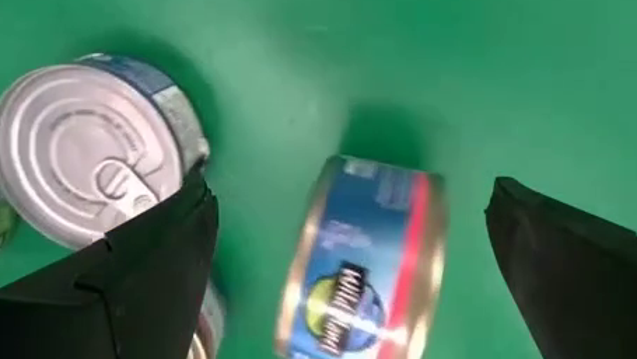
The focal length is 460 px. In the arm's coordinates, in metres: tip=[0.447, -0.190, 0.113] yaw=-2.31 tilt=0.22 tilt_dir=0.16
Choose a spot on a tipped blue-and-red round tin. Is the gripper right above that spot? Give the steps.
Tipped blue-and-red round tin: pixel (360, 264)
Spot straight below the gripper: (370, 121)
Gap right in the picture ≈ 0.002 m
Gap up in the picture ≈ -0.027 m
Picture right, in the arm's axes = (cos(yaw), sin(yaw)) = (cos(-2.31), sin(-2.31)) = (-0.674, -0.739)
Picture up, in the arm's axes = (-sin(yaw), cos(yaw)) = (0.739, -0.674)
Move = gap right × picture right + gap up × picture up = 0.002 × (-0.674, -0.739) + (-0.027) × (0.739, -0.674) = (-0.021, 0.017) m
Goal = tip + move = (0.447, -0.190) + (-0.021, 0.017) = (0.426, -0.173) m
Length of the move = √((-0.021)² + 0.017²) = 0.027 m
Lined up (within 0.02 m)? 0.027 ≥ 0.02, so no
